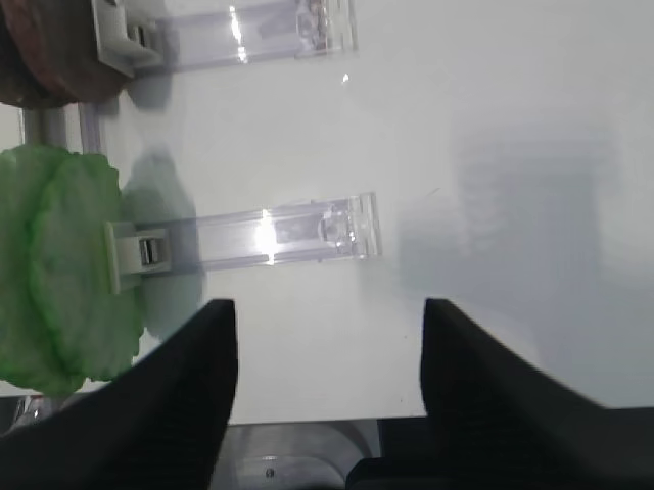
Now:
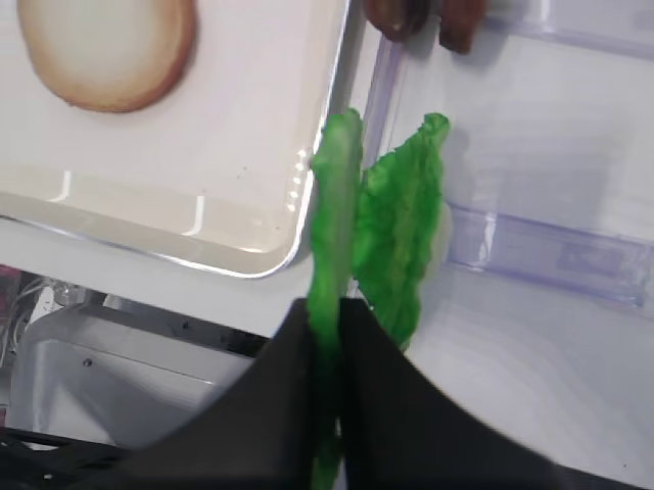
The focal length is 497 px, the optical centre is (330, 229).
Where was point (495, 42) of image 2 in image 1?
[162, 83]
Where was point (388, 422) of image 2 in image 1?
on the gripper
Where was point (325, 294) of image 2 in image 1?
moved
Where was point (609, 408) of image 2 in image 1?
[365, 349]
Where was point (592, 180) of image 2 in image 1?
[276, 164]
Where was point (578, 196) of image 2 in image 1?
[271, 180]
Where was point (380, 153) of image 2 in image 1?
hidden
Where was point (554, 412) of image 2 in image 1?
[323, 369]
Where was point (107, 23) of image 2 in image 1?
out of view
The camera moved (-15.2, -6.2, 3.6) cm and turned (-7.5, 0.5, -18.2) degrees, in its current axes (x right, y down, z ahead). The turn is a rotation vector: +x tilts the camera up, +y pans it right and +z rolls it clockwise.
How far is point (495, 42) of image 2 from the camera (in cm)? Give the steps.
Same point in image 1: (162, 83)
Lens distortion: small
Without the rotation = (162, 83) rotated by (7.5, -0.5, 18.2) degrees = (216, -40)
Disparity in x = 216 - 495 = -279 px
Pixels from centre = 216 - 330 = -114 px
Depth = (focal length · move right - pixels from centre · move ahead) / disparity = (497 · (-15.2) - (-114) · 3.6) / (-279) = (-7554.4 - (-410.4)) / (-279) = -7144 / (-279) = 25.6 cm
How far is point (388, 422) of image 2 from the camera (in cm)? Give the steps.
Same point in image 1: it moves with the camera, so can't triangulate
Depth ≈ 6.8 cm
